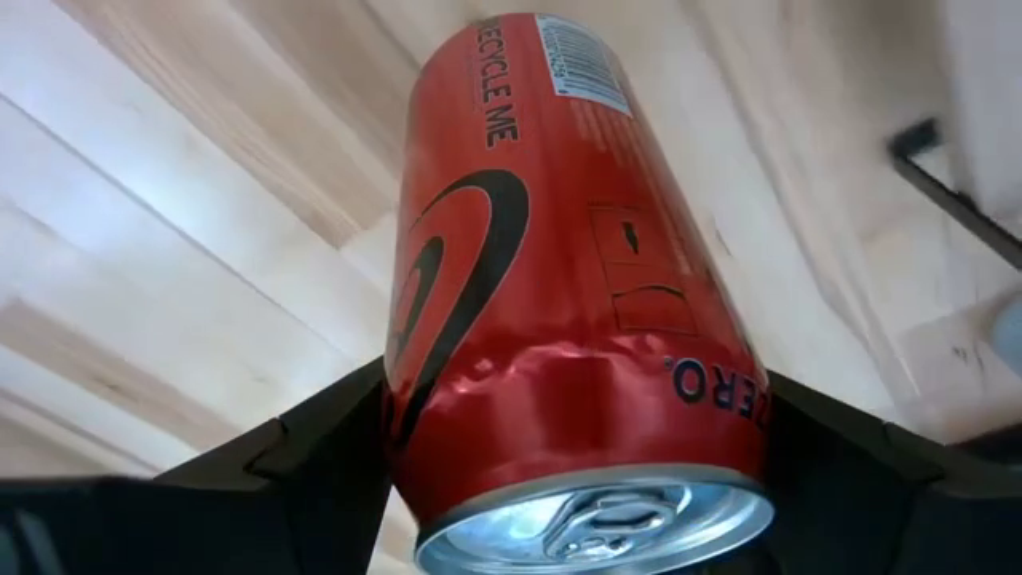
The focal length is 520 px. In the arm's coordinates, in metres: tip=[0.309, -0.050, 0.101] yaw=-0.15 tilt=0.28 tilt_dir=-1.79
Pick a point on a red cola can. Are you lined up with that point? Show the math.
Red cola can: pixel (580, 393)
Going straight down, the gripper lands at: (566, 378)
Gap right in the picture ≈ -0.001 m
Gap up in the picture ≈ 0.028 m (as if seen from straight overhead; perspective puts the point's pixel below the landing spot)
Picture right, in the arm's axes = (cos(yaw), sin(yaw)) = (cos(-0.15), sin(-0.15)) = (0.989, -0.149)
Picture up, in the arm's axes = (-sin(yaw), cos(yaw)) = (0.149, 0.989)
Move = gap right · picture right + gap up · picture up = -0.001 · (0.989, -0.149) + 0.028 · (0.149, 0.989) = (0.003, 0.028) m
Target = tip + move = (0.309, -0.050) + (0.003, 0.028) = (0.312, -0.022) m
Length of the move = √(0.003² + 0.028²) = 0.028 m
Lined up (within 0.02 m)? 0.028 ≥ 0.02, so no
